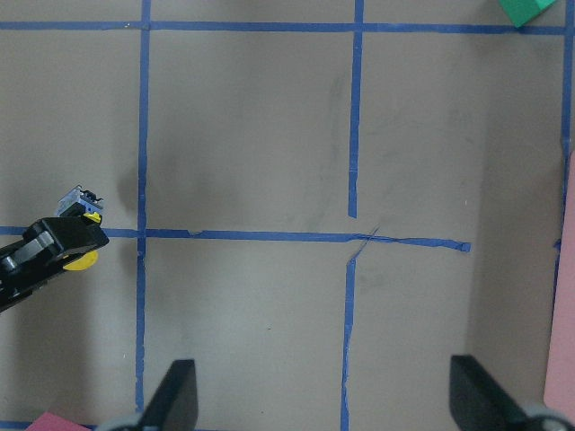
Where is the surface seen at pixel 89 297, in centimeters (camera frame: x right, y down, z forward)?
(-23.3, 9.4, 48.6)

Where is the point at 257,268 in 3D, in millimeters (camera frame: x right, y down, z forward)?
(-36, 59, 480)

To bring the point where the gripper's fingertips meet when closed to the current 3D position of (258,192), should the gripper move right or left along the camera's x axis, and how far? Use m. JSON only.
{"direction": "left", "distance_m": 0.047}

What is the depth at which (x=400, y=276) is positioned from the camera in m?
0.48

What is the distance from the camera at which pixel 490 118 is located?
18.39 inches

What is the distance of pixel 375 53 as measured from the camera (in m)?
0.47

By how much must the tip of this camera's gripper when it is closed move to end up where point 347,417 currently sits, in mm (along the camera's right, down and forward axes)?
(56, 174, 322)

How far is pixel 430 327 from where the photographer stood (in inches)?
18.76

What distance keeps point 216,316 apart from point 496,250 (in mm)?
329

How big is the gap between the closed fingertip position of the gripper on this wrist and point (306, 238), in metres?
0.32

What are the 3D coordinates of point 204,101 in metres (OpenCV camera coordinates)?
(-0.096, -0.131, 0.475)

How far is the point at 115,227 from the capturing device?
1.584 ft

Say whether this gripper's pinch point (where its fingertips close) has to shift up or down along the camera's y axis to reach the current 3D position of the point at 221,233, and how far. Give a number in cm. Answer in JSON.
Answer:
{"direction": "up", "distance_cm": 3.8}

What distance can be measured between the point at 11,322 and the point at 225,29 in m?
0.42

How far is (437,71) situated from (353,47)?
0.10m

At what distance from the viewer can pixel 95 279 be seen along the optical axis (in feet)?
1.59

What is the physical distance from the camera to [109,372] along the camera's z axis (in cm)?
48.8

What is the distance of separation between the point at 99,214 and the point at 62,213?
0.04 meters

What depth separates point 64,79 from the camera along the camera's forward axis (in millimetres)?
479

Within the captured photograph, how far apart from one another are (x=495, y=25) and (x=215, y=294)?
0.44 metres

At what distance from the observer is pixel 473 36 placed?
0.47 m

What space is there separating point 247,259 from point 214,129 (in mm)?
153
